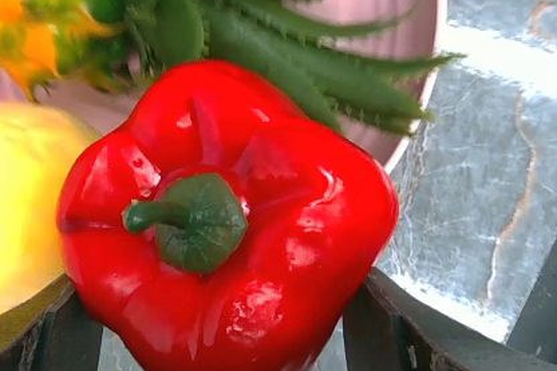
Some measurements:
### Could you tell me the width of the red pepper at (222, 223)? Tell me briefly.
Edge to edge, the red pepper at (222, 223) spans 6.6 cm.

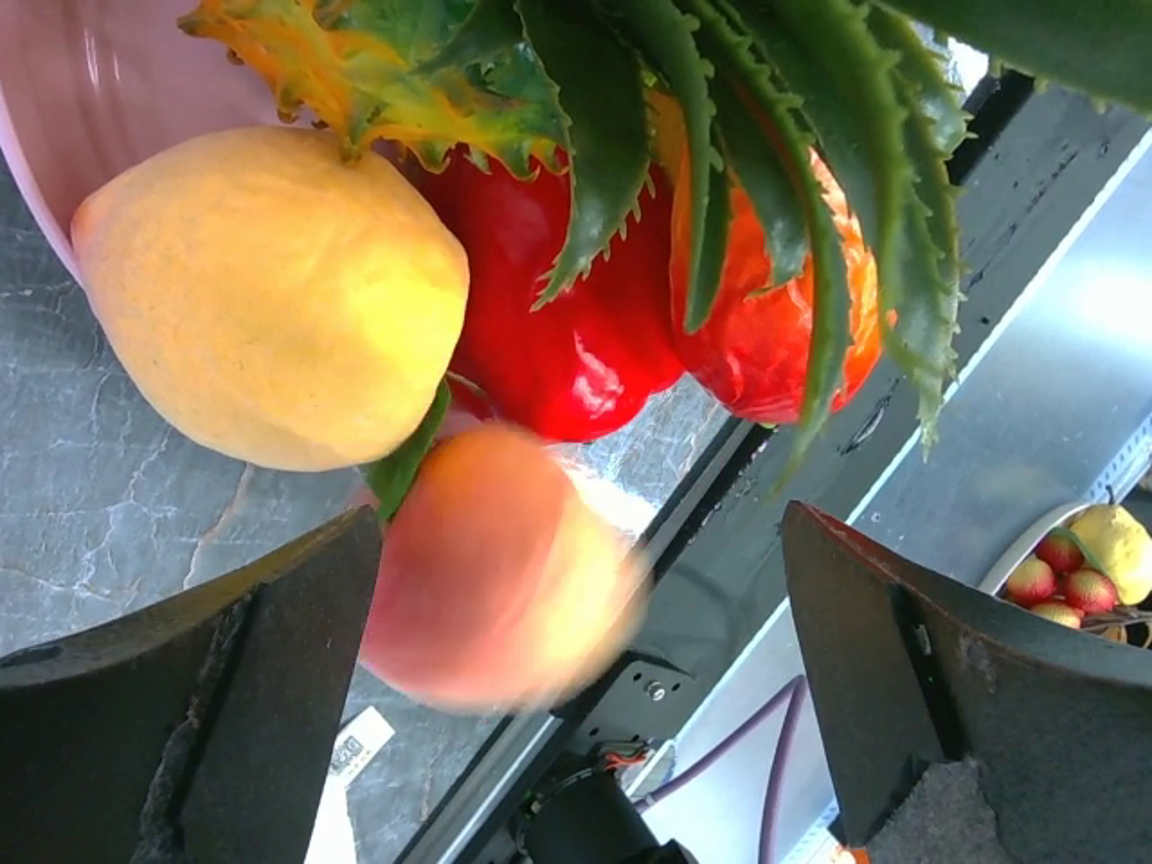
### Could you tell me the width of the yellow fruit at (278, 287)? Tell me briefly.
Edge to edge, the yellow fruit at (278, 287) spans 7.1 cm.

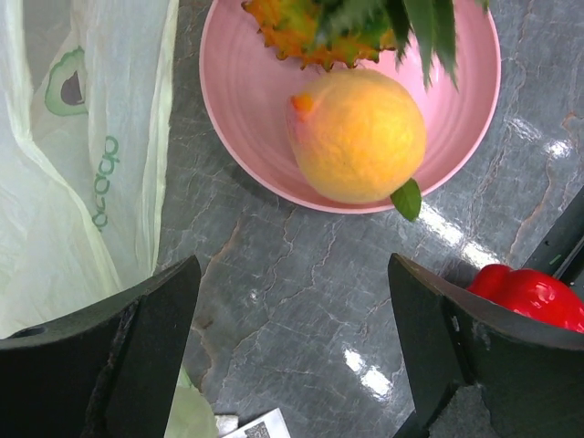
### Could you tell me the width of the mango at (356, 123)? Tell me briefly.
Edge to edge, the mango at (356, 123) spans 7.1 cm.

